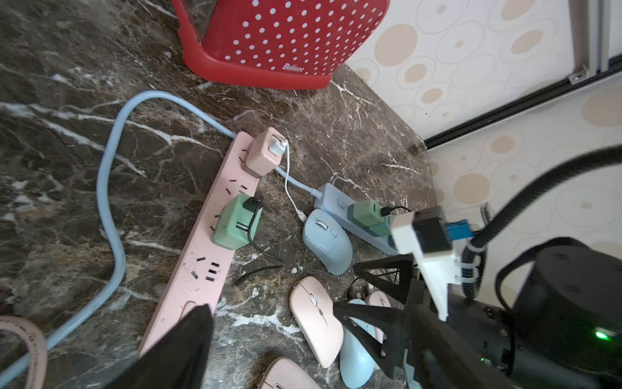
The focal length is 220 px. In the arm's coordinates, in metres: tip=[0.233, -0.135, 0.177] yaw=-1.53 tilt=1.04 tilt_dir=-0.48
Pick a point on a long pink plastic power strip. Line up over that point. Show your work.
Long pink plastic power strip: pixel (204, 266)
Spot straight below the gripper: (197, 299)
Error right in the picture ≈ -0.005 m (measured in the arm's xy plane; from this camera angle, the point appears right of the landing spot)
Error up in the picture ≈ 0.028 m
Picture right, in the arm's axes = (cos(yaw), sin(yaw)) = (cos(-1.53), sin(-1.53)) = (0.041, -0.999)
Picture up, in the arm's axes = (-sin(yaw), cos(yaw)) = (0.999, 0.041)
Move = error right × picture right + error up × picture up = -0.005 × (0.041, -0.999) + 0.028 × (0.999, 0.041) = (0.028, 0.006) m
Goal = tip + move = (0.233, -0.135) + (0.028, 0.006) = (0.261, -0.129) m
Length of the move = √(0.028² + 0.006²) = 0.029 m
Lined up already (within 0.02 m)? 0.029 ≥ 0.02, so no
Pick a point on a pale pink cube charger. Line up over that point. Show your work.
Pale pink cube charger: pixel (264, 156)
Spot straight below the gripper: (197, 299)
Error right in the picture ≈ 0.025 m
Error up in the picture ≈ 0.131 m
Picture right, in the arm's axes = (cos(yaw), sin(yaw)) = (cos(-1.53), sin(-1.53)) = (0.041, -0.999)
Picture up, in the arm's axes = (-sin(yaw), cos(yaw)) = (0.999, 0.041)
Move = error right × picture right + error up × picture up = 0.025 × (0.041, -0.999) + 0.131 × (0.999, 0.041) = (0.132, -0.020) m
Goal = tip + move = (0.233, -0.135) + (0.132, -0.020) = (0.365, -0.155) m
Length of the move = √(0.132² + (-0.020)²) = 0.134 m
Lined up already (within 0.02 m)? 0.134 ≥ 0.02, so no
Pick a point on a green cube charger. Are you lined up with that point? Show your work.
Green cube charger: pixel (235, 224)
Spot straight below the gripper: (197, 299)
Error right in the picture ≈ 0.001 m
Error up in the picture ≈ 0.058 m
Picture right, in the arm's axes = (cos(yaw), sin(yaw)) = (cos(-1.53), sin(-1.53)) = (0.041, -0.999)
Picture up, in the arm's axes = (-sin(yaw), cos(yaw)) = (0.999, 0.041)
Move = error right × picture right + error up × picture up = 0.001 × (0.041, -0.999) + 0.058 × (0.999, 0.041) = (0.058, 0.001) m
Goal = tip + move = (0.233, -0.135) + (0.058, 0.001) = (0.291, -0.134) m
Length of the move = √(0.058² + 0.001²) = 0.058 m
Lined up (within 0.02 m)? 0.058 ≥ 0.02, so no
